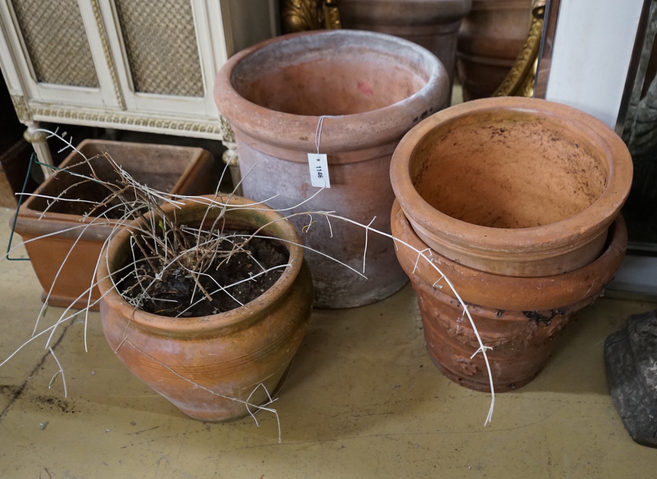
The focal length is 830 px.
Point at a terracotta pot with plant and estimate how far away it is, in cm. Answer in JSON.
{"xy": [192, 292], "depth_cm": 146.4}
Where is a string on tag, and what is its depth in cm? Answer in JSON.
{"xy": [318, 132], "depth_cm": 146.6}
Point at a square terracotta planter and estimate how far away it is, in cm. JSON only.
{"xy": [92, 238], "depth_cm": 160.8}
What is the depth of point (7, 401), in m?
1.57
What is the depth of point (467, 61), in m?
2.23
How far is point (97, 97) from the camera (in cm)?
184.3
